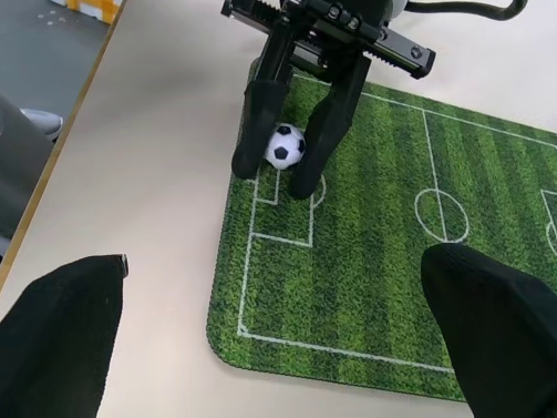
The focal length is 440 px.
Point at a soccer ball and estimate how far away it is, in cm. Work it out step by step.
Location: (285, 149)
Endpoints: (276, 167), (296, 127)
Apparent span = √((296 − 276)² + (167 − 127)²) = 45 px
Real span ≈ 2.1 cm
Depth = focal length × real span / apparent span = 440 × 2.1 / 45 = 20.5 cm
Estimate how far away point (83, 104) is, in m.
0.224
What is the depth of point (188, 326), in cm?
17.5
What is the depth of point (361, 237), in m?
0.215
